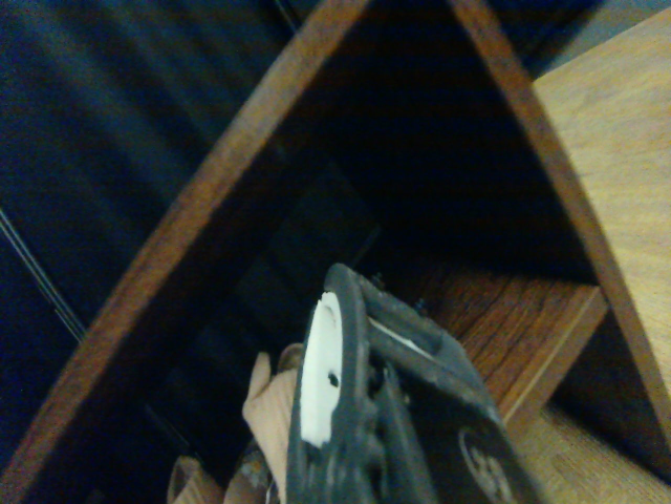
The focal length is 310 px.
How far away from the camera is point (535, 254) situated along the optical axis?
6.96 inches

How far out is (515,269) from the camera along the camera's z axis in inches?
7.91

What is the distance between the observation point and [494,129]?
142 mm

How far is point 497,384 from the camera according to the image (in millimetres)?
161

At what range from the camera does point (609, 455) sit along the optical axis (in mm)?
191

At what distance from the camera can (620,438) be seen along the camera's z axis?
19.0cm

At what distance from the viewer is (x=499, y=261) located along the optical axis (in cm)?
21.5

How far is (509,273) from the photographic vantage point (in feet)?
0.664

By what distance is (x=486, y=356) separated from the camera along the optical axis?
0.577ft
